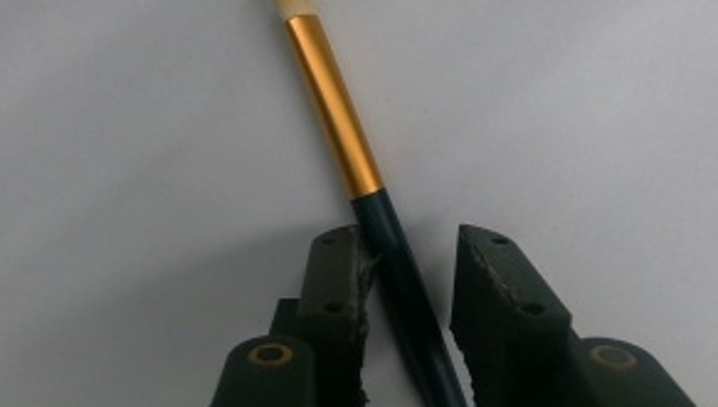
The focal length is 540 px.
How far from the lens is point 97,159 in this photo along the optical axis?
0.109 meters

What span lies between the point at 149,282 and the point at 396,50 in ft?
0.231

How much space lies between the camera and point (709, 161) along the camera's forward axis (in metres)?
0.122

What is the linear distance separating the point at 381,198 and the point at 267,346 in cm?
4.9

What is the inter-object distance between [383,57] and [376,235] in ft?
0.122

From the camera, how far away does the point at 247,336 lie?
112 millimetres

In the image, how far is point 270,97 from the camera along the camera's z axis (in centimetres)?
11.2

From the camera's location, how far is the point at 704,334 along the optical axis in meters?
0.122

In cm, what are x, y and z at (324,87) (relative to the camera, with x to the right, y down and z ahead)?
(-0.7, -2.3, 10.9)

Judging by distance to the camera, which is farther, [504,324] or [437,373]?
[437,373]

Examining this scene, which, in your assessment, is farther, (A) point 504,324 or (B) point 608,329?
(B) point 608,329

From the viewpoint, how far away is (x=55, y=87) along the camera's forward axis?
0.108m

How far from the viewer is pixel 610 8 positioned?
119 millimetres

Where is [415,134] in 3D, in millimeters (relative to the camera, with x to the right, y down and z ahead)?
(12, -15, 115)

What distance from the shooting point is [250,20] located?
11.1 cm

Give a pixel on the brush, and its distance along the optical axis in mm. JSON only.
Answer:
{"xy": [383, 238], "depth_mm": 110}

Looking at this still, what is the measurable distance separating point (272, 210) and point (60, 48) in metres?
0.052
